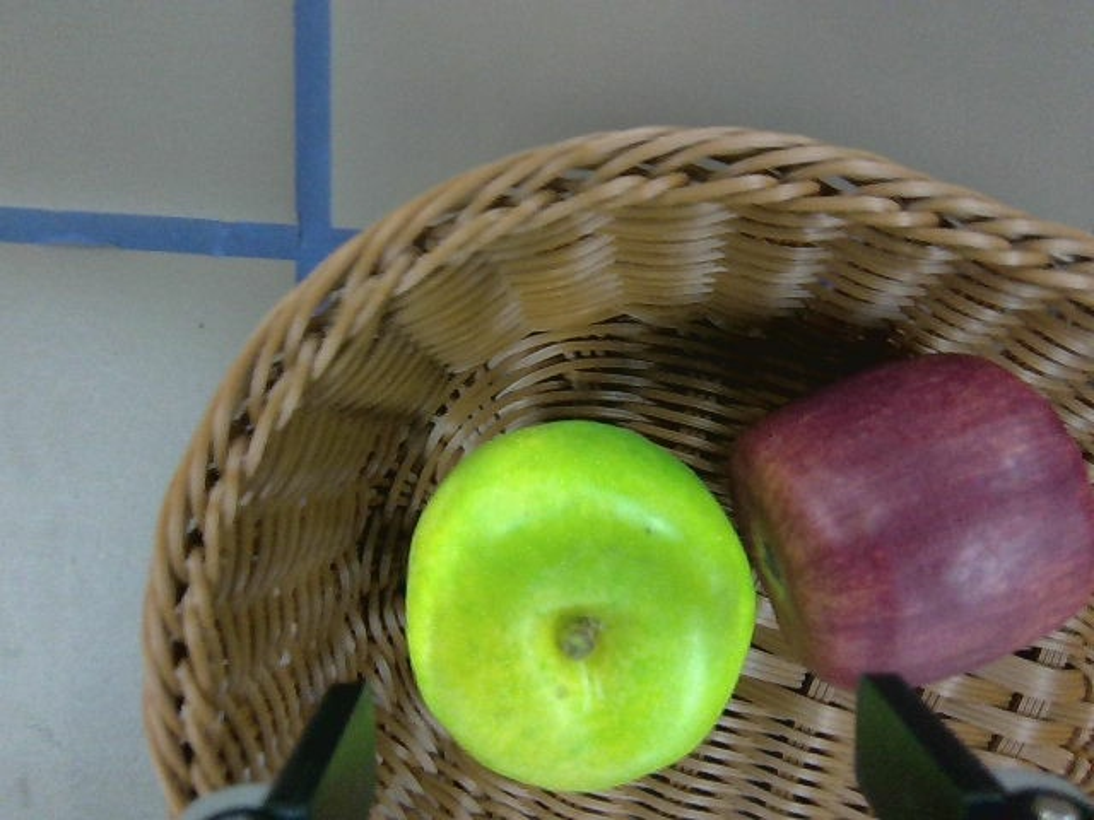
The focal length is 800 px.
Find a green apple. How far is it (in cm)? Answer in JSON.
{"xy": [583, 593], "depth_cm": 16.0}
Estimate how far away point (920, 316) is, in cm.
20.0
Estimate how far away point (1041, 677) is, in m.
0.24
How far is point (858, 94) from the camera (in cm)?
22.6
